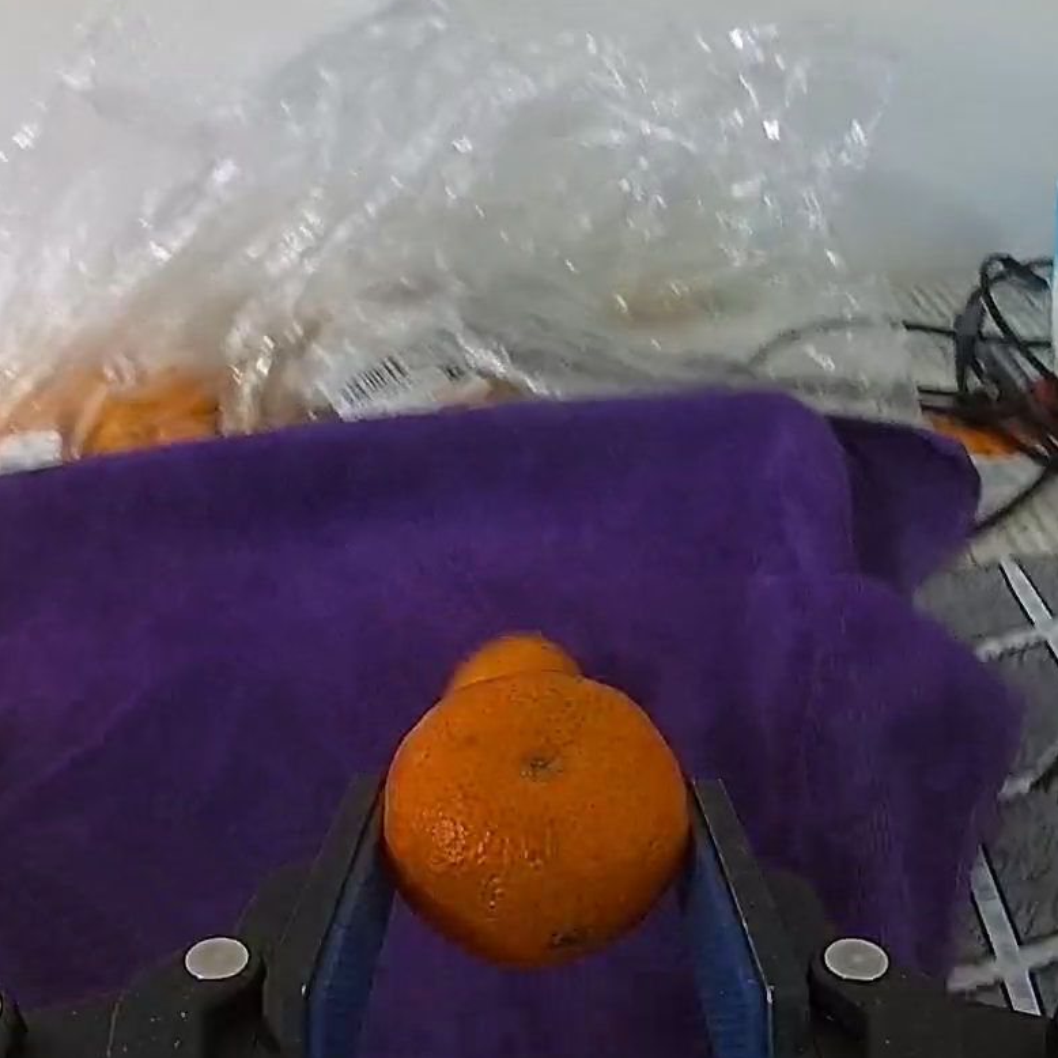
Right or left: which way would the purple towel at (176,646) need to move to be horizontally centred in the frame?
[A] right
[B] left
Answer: [A] right
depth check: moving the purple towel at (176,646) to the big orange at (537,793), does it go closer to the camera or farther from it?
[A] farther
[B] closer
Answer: [B] closer
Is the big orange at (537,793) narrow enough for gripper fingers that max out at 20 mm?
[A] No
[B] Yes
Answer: [A] No
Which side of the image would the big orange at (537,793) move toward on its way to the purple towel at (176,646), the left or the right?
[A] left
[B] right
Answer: [A] left
